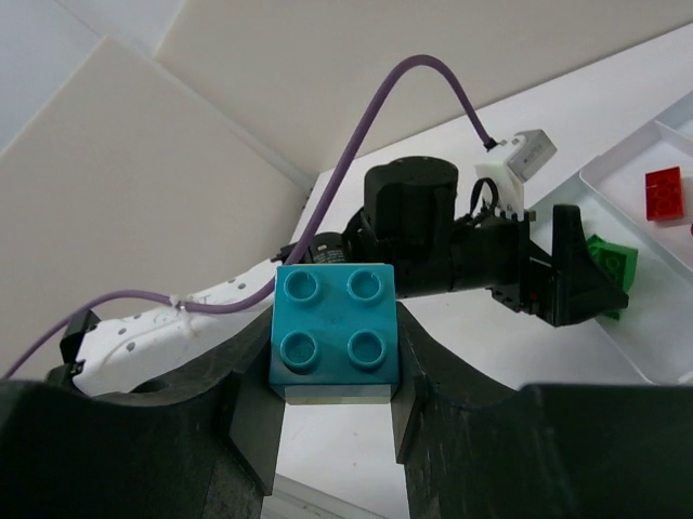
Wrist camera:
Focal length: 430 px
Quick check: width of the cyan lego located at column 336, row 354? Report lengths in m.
~0.033 m

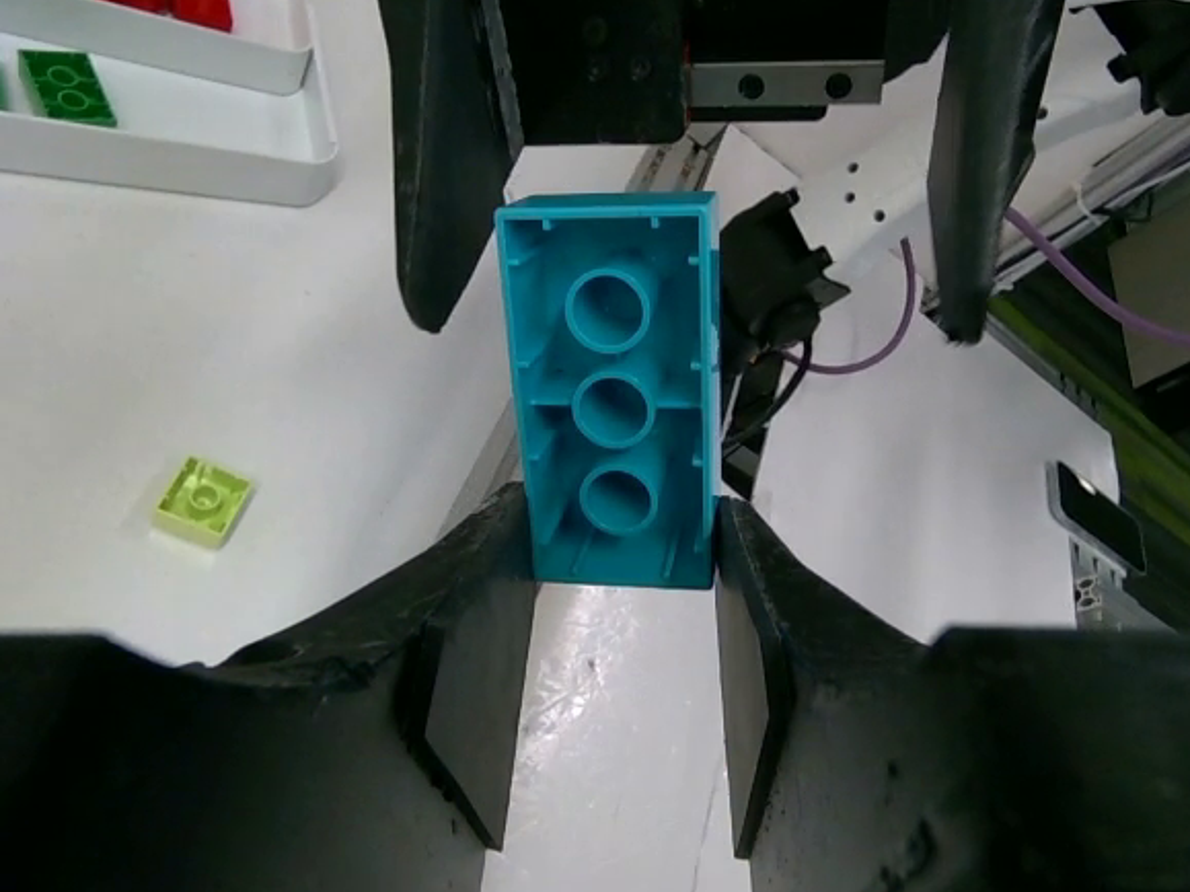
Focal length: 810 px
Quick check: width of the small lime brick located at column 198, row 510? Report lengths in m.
~0.036 m

